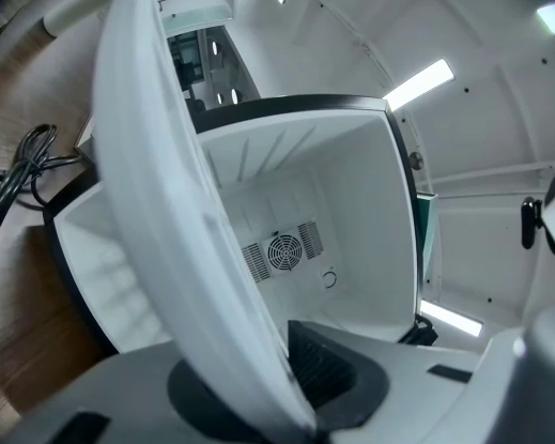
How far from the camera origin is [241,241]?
330 millimetres

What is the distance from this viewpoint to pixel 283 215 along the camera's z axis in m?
0.35

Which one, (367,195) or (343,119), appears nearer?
(343,119)

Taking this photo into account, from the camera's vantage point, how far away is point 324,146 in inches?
9.82

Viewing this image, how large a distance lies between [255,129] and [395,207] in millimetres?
215

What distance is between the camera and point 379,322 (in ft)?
0.83

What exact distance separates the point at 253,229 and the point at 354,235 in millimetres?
212

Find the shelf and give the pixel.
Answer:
[184, 215]

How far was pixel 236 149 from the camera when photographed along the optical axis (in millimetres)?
167

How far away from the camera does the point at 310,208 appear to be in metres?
0.37

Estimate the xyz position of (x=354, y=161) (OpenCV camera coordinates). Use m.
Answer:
(0.125, -0.103, 0.247)

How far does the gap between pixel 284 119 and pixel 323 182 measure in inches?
8.97

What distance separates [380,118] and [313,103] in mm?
104

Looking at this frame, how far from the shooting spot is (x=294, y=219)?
0.36 metres

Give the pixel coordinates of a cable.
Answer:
[5,184]

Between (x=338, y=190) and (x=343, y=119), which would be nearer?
(x=343, y=119)

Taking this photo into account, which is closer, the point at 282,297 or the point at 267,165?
the point at 267,165

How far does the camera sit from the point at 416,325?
21.1 cm

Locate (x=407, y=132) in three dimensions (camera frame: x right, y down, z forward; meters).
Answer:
(1.881, -1.372, 1.861)
